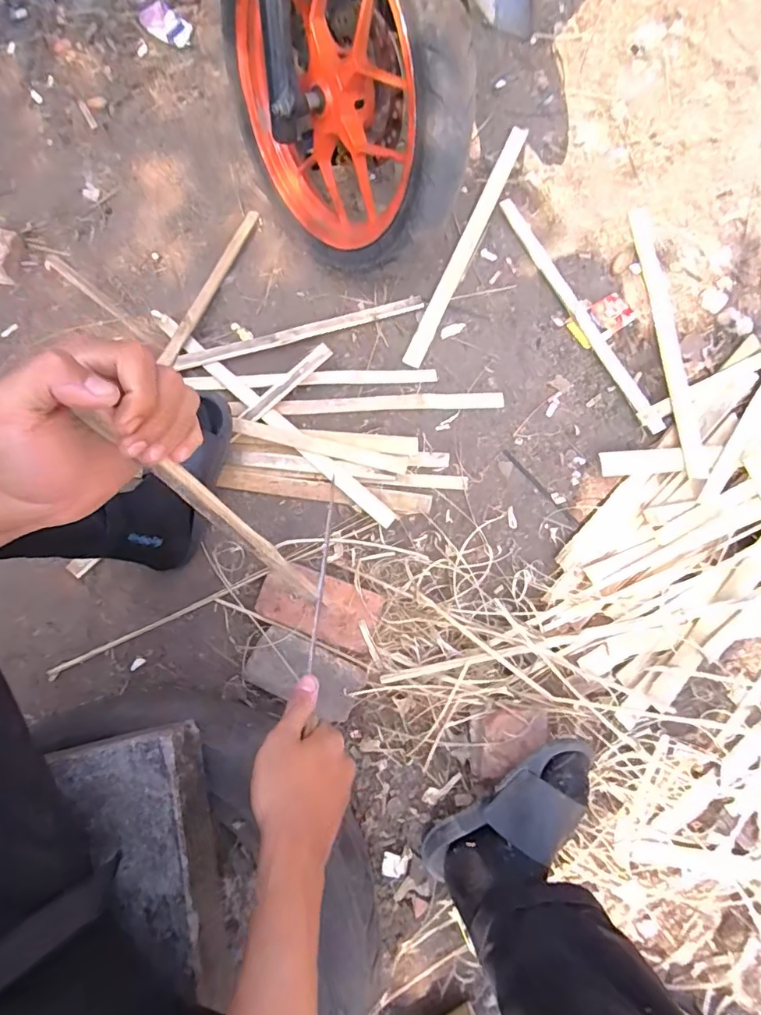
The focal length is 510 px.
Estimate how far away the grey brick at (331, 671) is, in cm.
72.0
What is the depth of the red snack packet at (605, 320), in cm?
89.5
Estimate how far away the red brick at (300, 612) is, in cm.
74.3
